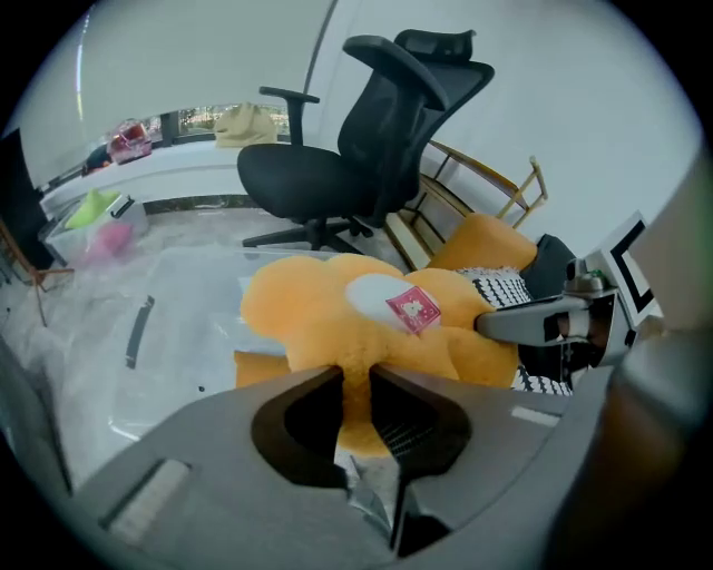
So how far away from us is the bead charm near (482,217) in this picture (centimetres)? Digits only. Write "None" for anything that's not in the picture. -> None
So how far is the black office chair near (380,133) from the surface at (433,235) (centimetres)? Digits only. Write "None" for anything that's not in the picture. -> 83.6
